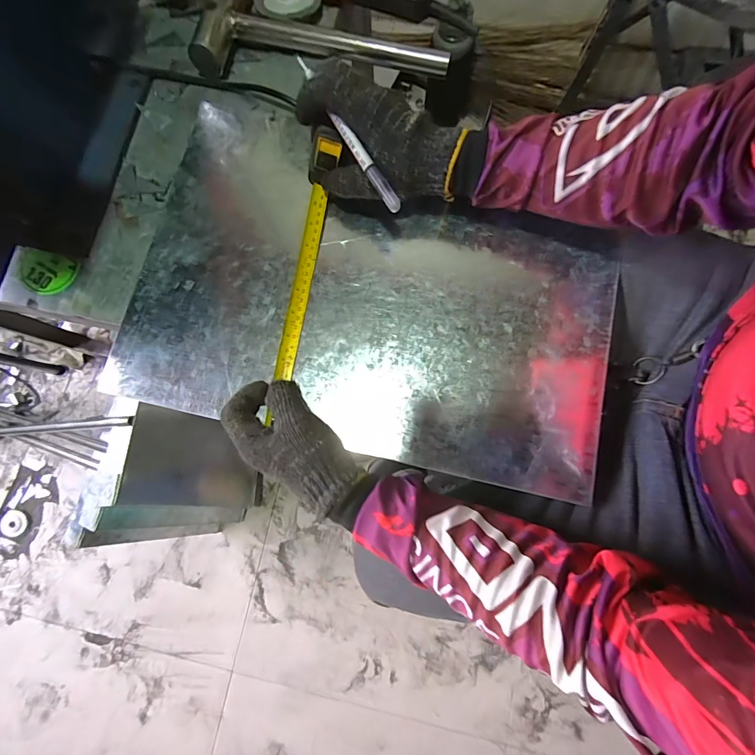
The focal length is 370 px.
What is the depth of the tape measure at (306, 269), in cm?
38.0
